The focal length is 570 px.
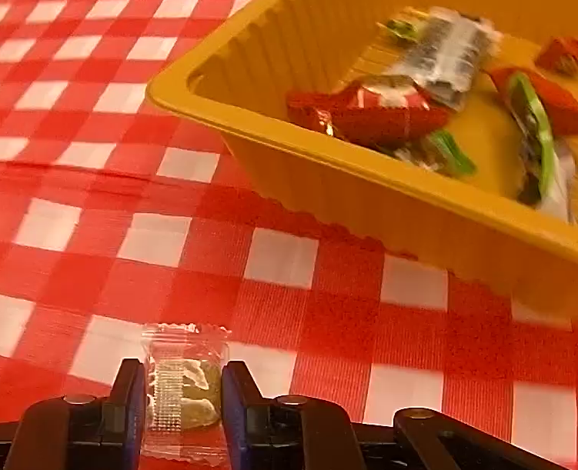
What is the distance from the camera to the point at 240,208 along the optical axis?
254mm

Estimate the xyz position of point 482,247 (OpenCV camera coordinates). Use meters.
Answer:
(0.071, 0.004, 0.202)

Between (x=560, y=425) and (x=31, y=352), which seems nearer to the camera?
(x=560, y=425)

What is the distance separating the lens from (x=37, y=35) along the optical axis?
381 mm

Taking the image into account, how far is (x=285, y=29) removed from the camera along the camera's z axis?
0.883ft

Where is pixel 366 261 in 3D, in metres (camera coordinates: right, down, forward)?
(0.032, 0.011, 0.236)

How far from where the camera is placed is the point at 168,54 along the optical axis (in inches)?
13.81

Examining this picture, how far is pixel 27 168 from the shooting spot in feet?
0.90

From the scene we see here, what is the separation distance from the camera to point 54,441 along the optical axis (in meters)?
0.07

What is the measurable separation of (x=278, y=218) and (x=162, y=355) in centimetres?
12.0

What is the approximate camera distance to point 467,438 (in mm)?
84

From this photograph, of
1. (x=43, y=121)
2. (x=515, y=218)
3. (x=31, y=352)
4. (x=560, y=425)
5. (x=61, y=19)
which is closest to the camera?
(x=515, y=218)

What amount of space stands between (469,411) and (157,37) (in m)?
0.30

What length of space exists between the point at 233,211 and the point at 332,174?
2.37 inches

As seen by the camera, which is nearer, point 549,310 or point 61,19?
point 549,310

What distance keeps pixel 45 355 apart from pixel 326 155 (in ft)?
0.43

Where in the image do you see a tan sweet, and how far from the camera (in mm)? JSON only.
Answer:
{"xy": [187, 387], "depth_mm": 131}

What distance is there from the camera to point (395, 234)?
0.747 ft
